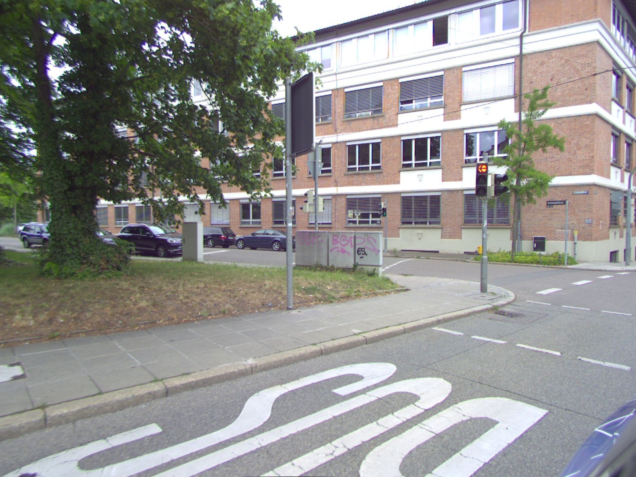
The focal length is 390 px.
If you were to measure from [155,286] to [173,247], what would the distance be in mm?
13726

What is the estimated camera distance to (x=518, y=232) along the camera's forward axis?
20597 mm

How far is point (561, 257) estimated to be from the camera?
1984 centimetres

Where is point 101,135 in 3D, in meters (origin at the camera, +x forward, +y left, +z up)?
(7.53, 4.29, 1.96)

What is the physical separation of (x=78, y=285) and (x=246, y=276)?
11.8 feet

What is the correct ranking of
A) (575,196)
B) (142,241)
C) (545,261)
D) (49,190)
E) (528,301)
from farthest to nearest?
(575,196)
(142,241)
(545,261)
(528,301)
(49,190)

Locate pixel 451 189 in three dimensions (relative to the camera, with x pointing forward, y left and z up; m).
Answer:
(25.46, -8.36, 2.97)

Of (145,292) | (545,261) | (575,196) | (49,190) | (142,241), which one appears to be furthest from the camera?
(575,196)

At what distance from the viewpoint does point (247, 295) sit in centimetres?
733

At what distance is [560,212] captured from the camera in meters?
23.1

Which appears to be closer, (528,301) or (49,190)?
(49,190)

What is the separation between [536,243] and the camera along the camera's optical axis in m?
23.5

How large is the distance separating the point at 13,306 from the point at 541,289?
11.9 metres

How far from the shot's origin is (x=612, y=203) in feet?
81.1

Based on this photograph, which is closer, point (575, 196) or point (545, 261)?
point (545, 261)

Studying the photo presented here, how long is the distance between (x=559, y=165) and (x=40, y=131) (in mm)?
24632

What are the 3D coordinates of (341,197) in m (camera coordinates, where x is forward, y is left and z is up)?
(28.57, -1.66, 2.86)

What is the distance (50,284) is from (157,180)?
7.02 metres

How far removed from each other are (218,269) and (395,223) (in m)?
18.1

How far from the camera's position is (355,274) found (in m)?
11.2

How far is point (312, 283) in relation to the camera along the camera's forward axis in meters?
9.01

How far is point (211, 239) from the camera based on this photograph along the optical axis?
90.5 feet

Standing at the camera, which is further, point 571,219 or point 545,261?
point 571,219
